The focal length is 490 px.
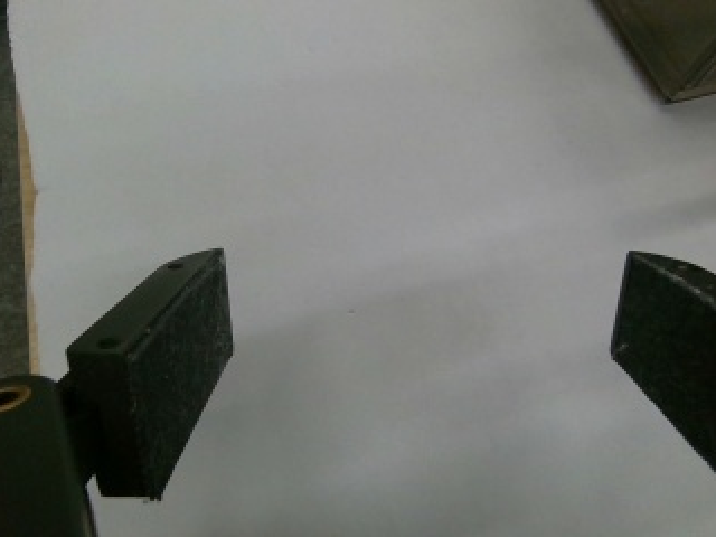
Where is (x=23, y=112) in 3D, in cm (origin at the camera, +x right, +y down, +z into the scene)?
(-10.3, -4.8, 15.2)

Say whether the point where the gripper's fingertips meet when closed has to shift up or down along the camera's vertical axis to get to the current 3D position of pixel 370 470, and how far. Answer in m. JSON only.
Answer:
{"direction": "down", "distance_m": 0.041}

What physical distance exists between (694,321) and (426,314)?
2.60 inches

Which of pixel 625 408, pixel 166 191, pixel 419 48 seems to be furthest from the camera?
pixel 419 48

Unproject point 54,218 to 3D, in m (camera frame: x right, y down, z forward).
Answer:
(-0.085, -0.014, 0.139)

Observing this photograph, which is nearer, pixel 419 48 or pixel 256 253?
pixel 256 253

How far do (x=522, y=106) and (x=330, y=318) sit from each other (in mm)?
94

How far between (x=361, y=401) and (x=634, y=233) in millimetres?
94

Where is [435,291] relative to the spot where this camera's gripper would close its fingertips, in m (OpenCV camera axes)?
(0.008, -0.001, 0.020)

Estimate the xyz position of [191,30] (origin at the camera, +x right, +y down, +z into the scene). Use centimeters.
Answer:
(-5.7, -8.1, 16.6)

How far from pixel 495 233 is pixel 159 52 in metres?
0.124

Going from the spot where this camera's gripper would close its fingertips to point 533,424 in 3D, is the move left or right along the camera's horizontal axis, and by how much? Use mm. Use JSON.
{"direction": "right", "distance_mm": 31}

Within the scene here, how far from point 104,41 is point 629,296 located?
6.86 inches

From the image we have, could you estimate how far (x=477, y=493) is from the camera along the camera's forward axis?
0.377 feet

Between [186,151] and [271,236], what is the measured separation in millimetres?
39

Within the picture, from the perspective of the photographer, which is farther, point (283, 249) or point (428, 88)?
point (428, 88)

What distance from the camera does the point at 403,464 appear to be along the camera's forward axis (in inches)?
4.62

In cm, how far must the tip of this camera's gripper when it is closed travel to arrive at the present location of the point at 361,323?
2.2

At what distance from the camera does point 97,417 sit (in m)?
0.067

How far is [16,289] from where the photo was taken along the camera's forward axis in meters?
0.865

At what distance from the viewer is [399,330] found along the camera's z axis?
130mm

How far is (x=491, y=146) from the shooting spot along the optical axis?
0.151 metres

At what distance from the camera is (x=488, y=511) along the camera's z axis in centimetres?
11.3

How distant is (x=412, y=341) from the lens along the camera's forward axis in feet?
0.421

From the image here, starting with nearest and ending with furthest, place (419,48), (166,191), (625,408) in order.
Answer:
(625,408)
(166,191)
(419,48)

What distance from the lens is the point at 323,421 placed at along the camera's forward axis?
0.121 m
